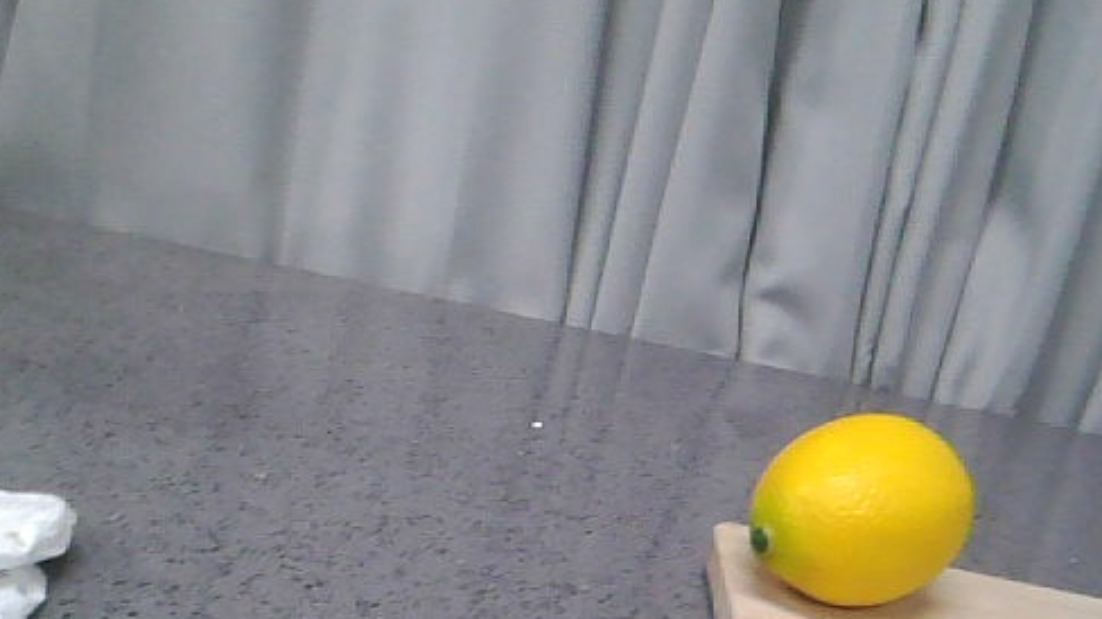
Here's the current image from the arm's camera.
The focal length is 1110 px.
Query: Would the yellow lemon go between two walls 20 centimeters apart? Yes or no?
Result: yes
